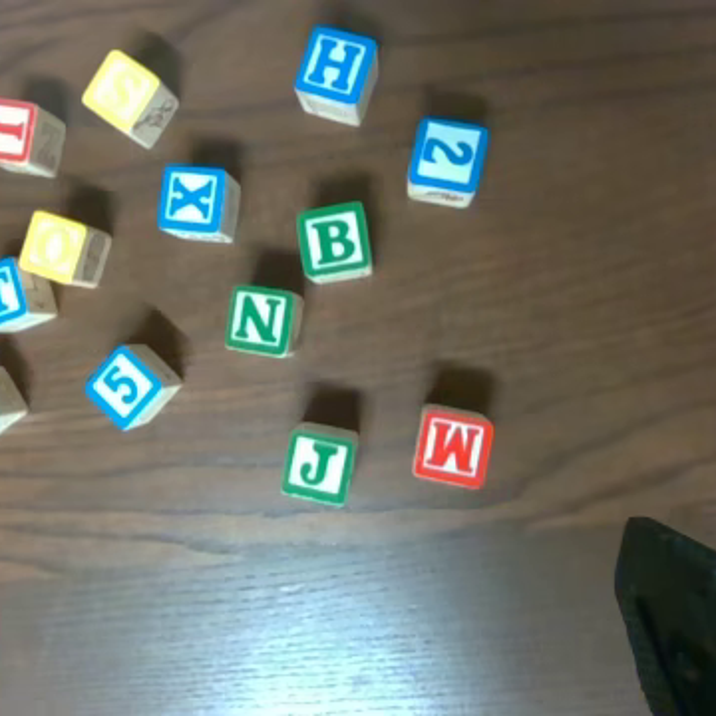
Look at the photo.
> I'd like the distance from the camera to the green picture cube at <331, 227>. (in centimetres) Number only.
28.9
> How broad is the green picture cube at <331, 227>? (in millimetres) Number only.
29
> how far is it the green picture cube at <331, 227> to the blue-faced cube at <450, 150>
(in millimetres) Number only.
61
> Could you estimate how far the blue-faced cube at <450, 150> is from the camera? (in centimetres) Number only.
28.0
